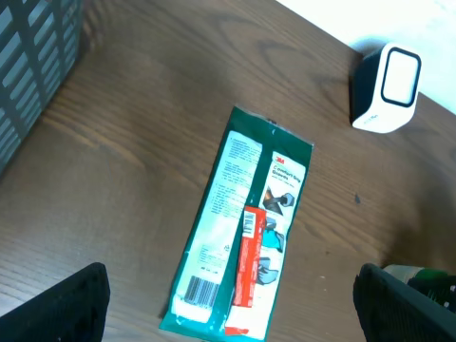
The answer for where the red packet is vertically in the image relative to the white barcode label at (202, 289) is up.
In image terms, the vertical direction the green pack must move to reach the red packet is down.
